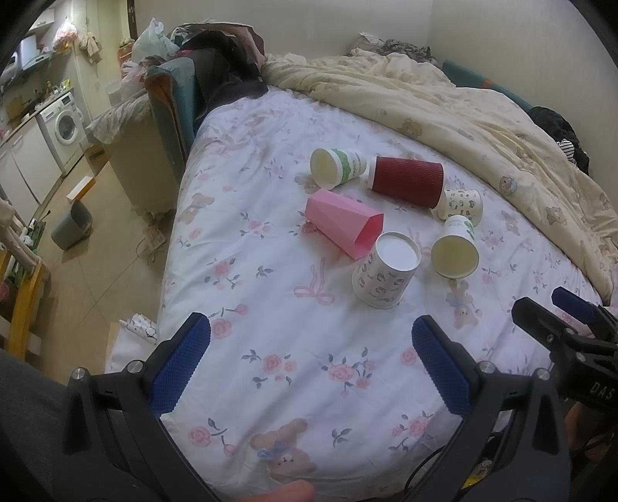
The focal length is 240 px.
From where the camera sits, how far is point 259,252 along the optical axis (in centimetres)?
30.3

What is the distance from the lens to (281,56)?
33.92 inches

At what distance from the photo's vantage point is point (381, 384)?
0.679 feet

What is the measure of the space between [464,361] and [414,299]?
8.99 inches

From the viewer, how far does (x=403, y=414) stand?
0.180 m

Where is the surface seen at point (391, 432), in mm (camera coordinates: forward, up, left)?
(166, -176, -77)

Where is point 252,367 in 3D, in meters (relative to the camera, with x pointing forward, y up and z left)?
(0.204, -0.115, 0.056)

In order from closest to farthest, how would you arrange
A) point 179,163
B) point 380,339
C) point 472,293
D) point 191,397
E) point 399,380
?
point 191,397 → point 399,380 → point 380,339 → point 472,293 → point 179,163

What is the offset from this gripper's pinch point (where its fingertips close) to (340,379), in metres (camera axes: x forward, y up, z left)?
(0.079, -0.096, -0.030)

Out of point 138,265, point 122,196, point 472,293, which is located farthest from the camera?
point 122,196

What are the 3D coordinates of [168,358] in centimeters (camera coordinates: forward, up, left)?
(7.0, -4.1, 5.3)

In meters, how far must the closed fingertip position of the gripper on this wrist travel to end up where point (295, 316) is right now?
0.129

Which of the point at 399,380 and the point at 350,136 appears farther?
the point at 350,136

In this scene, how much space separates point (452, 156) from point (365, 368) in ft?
1.734

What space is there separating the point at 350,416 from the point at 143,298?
0.878m

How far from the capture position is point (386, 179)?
0.368m

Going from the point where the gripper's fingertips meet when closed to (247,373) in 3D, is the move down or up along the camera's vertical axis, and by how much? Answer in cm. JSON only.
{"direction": "down", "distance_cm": 8.5}

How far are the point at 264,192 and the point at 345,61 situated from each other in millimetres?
1129

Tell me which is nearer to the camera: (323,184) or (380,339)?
(380,339)

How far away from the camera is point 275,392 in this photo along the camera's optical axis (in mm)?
191

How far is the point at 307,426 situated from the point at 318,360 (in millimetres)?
71

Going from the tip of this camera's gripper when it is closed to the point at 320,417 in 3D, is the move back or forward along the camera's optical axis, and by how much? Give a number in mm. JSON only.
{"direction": "forward", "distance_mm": 49}

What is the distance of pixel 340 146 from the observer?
1.639 ft

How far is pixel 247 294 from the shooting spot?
0.256 metres

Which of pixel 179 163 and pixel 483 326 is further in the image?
pixel 179 163

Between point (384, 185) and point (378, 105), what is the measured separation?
0.349 m

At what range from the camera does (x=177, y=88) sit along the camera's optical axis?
368 millimetres
